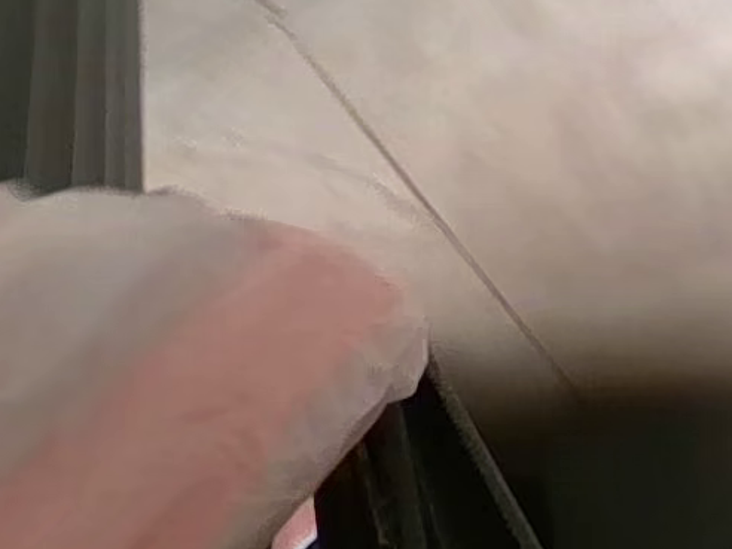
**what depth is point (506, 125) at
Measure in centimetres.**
About 40.7 cm from the camera.

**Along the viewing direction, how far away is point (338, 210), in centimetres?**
Point (338, 210) sits about 43.0 cm away.

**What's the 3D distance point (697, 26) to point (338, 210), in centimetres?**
Around 15.7 cm, point to point.

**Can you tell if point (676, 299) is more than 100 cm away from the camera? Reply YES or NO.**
NO.

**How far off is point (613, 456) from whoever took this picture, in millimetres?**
542 mm, roughly.

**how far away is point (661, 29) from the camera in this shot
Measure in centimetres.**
Somewhere near 37.6 cm.

